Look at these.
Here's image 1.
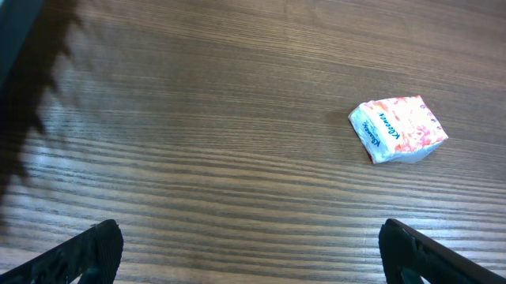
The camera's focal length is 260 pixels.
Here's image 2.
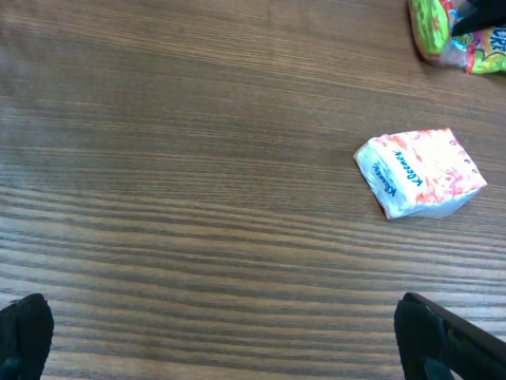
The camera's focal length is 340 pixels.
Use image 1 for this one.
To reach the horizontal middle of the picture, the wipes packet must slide left.
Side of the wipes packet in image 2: right.
